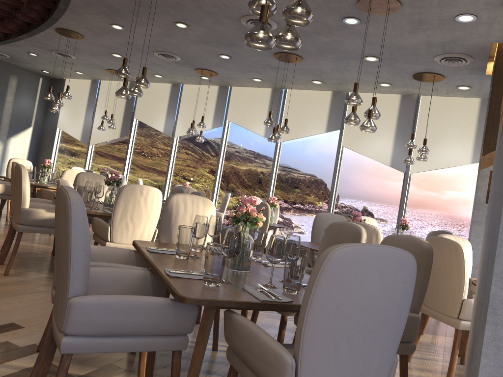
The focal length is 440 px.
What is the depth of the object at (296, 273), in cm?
202.1
